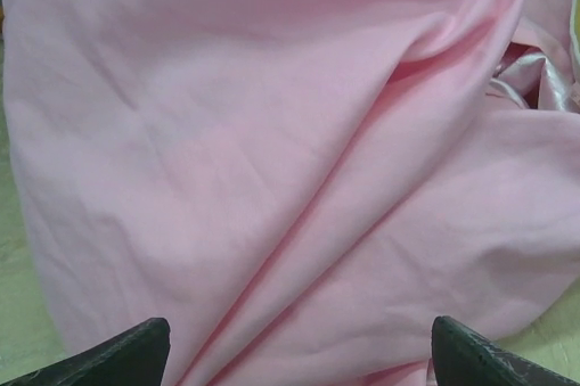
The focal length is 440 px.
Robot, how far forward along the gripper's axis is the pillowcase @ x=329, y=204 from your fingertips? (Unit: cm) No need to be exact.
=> 5 centimetres
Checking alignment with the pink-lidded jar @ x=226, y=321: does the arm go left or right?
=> I can't spot any pink-lidded jar.
